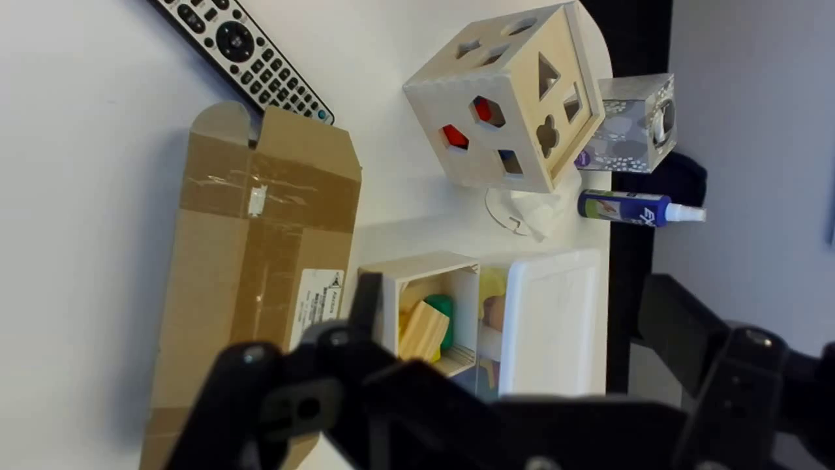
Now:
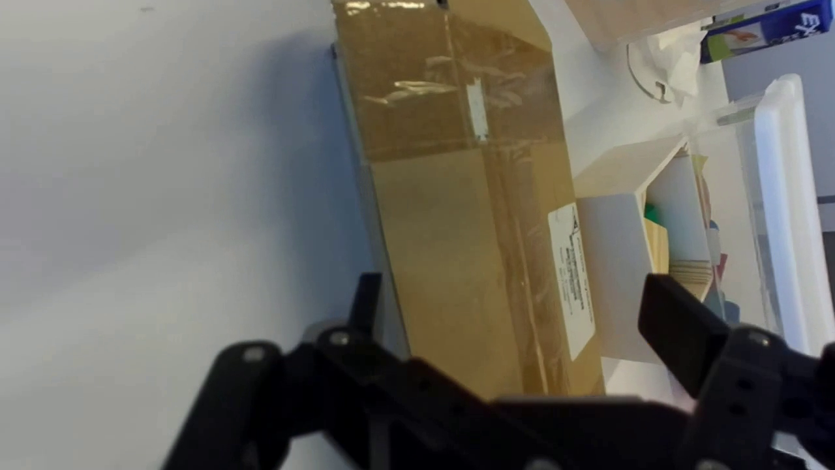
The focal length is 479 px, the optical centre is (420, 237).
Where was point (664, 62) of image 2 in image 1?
[518, 207]
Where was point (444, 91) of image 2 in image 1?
[235, 186]
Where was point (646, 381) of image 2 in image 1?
hidden
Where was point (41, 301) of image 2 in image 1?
out of view
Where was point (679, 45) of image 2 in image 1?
[535, 199]
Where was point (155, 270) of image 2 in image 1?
[57, 221]
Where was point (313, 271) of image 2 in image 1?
[149, 251]
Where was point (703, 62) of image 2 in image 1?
[582, 216]
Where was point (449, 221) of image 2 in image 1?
[214, 250]
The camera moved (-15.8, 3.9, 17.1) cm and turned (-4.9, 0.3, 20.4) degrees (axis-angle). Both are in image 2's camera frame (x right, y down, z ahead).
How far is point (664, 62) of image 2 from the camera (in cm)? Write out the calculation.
Same point in image 1: (518, 207)
Lens distortion: small
Without the rotation = (518, 207) rotated by (4.9, -0.3, -20.4) degrees = (493, 134)
Parallax in x = 493 - 664 = -171 px
Pixels from centre = 493 - 420 = 73 px
Depth = (focal length * move right - pixels from centre * move ahead) / parallax = (479 * (-15.8) - 73 * 17.1) / (-171) = (-7568.2 - 1248.3) / (-171) = -8816.5 / (-171) = 51.6 cm
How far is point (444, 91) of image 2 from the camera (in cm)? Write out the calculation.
Same point in image 1: (235, 186)
Lens distortion: small
Without the rotation = (235, 186) rotated by (4.9, -0.3, -20.4) degrees = (217, 214)
Parallax in x = 217 - 444 = -227 px
Pixels from centre = 217 - 420 = -203 px
Depth = (focal length * move right - pixels from centre * move ahead) / parallax = (479 * (-15.8) - (-203) * 17.1) / (-227) = (-7568.2 - (-3471.3)) / (-227) = -4096.9 / (-227) = 18.0 cm
